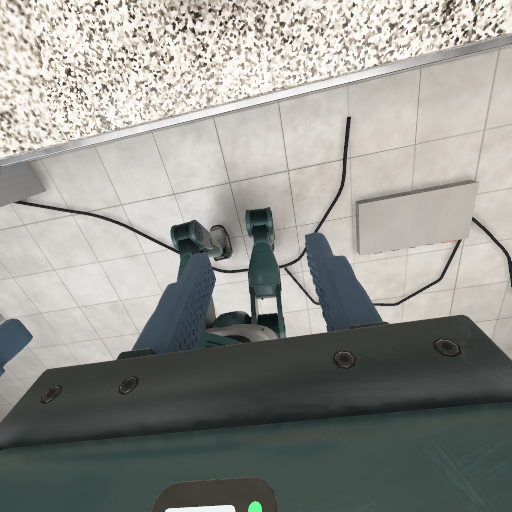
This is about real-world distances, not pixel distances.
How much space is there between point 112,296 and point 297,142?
146.5 cm

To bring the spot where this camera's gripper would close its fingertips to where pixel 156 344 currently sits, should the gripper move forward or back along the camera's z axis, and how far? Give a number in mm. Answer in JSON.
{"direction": "back", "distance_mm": 62}

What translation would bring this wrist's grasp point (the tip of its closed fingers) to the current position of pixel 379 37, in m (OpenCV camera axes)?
(0.150, -0.268, 0.165)

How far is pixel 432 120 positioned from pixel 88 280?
81.06 inches

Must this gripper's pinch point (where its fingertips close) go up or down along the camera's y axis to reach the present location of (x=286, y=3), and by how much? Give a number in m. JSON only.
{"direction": "up", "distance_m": 0.298}

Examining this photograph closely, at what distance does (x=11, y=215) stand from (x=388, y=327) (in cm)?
197.8

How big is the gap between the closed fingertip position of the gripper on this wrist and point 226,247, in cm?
125.7

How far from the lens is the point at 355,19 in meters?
0.31

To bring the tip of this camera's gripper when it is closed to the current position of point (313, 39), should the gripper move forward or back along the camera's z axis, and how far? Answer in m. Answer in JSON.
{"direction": "forward", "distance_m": 0.168}

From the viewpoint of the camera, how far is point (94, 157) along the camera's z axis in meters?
1.29

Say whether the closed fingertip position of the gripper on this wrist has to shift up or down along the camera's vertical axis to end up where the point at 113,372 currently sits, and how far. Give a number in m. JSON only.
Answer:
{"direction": "down", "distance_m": 0.029}

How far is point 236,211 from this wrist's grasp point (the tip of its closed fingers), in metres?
1.27

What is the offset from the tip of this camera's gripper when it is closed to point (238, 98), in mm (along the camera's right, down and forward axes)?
(-25, -215, 200)

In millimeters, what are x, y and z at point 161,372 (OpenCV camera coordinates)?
(-23, 28, 63)

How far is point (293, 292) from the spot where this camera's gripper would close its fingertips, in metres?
1.53

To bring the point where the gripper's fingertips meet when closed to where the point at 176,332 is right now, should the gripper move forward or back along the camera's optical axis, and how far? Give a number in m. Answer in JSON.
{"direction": "back", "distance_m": 0.056}

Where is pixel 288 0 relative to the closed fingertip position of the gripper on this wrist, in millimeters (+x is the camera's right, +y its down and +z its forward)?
(37, -300, 151)

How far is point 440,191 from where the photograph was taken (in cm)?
126.6

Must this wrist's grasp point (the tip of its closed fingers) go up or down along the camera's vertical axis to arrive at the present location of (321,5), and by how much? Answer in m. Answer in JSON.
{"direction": "up", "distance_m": 0.295}

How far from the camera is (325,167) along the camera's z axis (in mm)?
1279
